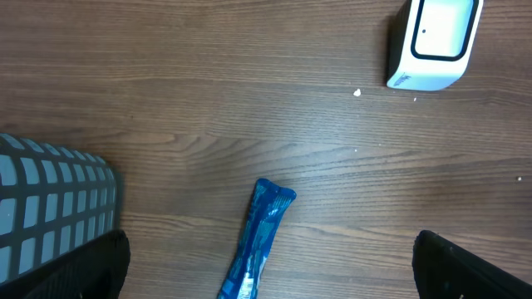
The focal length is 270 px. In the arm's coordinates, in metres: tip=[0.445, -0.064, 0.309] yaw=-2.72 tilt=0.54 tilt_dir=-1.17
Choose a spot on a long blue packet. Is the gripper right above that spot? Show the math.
Long blue packet: at (274, 198)
Where the gripper would land: (263, 192)
Error right in the picture ≈ 0.015 m
Error up in the picture ≈ -0.008 m
Picture right, in the arm's axes = (cos(yaw), sin(yaw)) = (cos(-2.72), sin(-2.72)) = (-0.912, -0.409)
Picture up, in the arm's axes = (-sin(yaw), cos(yaw)) = (0.409, -0.912)
Move = error right × picture right + error up × picture up = 0.015 × (-0.912, -0.409) + (-0.008) × (0.409, -0.912) = (-0.017, 0.001) m
New position = tip + move = (0.445, -0.064) + (-0.017, 0.001) = (0.428, -0.063) m
Distance to move = √((-0.017)² + 0.001²) = 0.017 m
Lined up (within 0.02 m)? 0.017 < 0.02, so yes
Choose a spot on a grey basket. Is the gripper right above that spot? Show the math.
Grey basket: at (60, 203)
Where the gripper would land: (263, 192)
Error right in the picture ≈ -0.195 m
Error up in the picture ≈ -0.005 m
Picture right, in the arm's axes = (cos(yaw), sin(yaw)) = (cos(-2.72), sin(-2.72)) = (-0.912, -0.409)
Picture up, in the arm's axes = (-sin(yaw), cos(yaw)) = (0.409, -0.912)
Move = error right × picture right + error up × picture up = -0.195 × (-0.912, -0.409) + (-0.005) × (0.409, -0.912) = (0.176, 0.084) m
New position = tip + move = (0.445, -0.064) + (0.176, 0.084) = (0.621, 0.020) m
Distance to move = √(0.176² + 0.084²) = 0.195 m
Lined up (within 0.02 m)? 0.195 ≥ 0.02, so no
